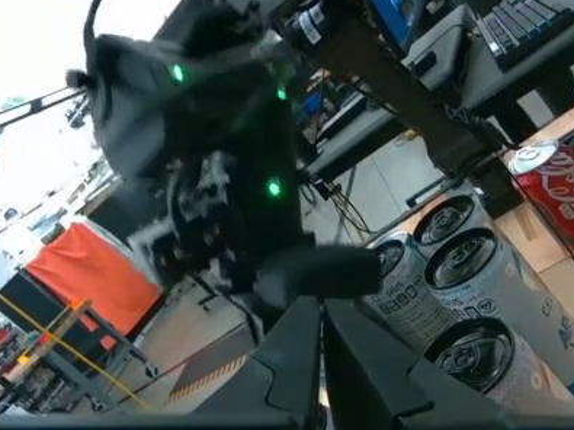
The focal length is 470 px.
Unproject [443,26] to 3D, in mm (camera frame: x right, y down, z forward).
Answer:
(414, -497, 1270)

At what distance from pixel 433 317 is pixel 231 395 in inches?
11.66

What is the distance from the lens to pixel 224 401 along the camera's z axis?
60 millimetres

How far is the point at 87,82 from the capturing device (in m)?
0.256

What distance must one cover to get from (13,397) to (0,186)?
2.494m

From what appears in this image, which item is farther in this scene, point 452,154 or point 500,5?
point 500,5

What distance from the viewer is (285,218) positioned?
296mm

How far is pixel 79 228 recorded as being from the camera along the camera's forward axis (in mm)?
5124

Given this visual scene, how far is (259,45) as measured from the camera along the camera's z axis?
0.976 ft

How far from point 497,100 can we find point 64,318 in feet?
14.400

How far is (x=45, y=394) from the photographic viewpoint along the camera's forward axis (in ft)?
12.958

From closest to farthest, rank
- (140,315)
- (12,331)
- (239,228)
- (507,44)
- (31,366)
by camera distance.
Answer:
(239,228), (507,44), (31,366), (12,331), (140,315)

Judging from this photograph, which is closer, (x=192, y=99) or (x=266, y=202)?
(x=192, y=99)

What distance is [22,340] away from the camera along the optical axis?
4.353 metres

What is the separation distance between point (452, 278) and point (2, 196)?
5.232 m

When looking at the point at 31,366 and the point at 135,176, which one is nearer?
the point at 135,176

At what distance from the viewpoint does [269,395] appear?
2.40 inches

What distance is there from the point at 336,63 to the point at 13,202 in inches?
196.53

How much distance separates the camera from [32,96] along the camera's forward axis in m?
3.559

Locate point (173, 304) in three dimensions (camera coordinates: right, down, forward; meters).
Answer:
(-1.389, 1.094, 5.686)

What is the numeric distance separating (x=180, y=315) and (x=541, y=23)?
186.41 inches

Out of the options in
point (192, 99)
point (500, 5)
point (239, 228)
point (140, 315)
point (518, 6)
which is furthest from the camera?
point (140, 315)

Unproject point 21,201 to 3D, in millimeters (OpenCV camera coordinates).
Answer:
(-2705, -140, 4712)
